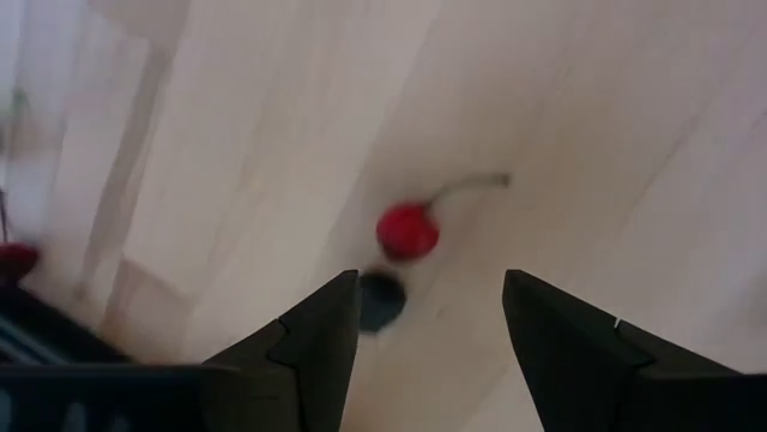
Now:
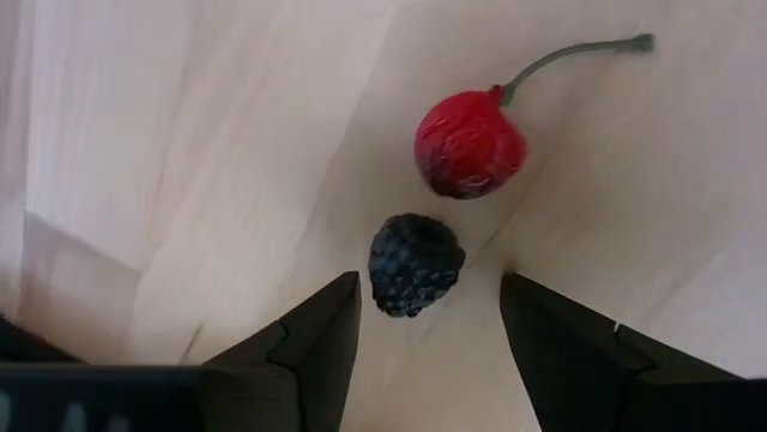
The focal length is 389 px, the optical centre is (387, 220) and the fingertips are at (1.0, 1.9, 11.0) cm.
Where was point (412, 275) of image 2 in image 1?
[370, 304]
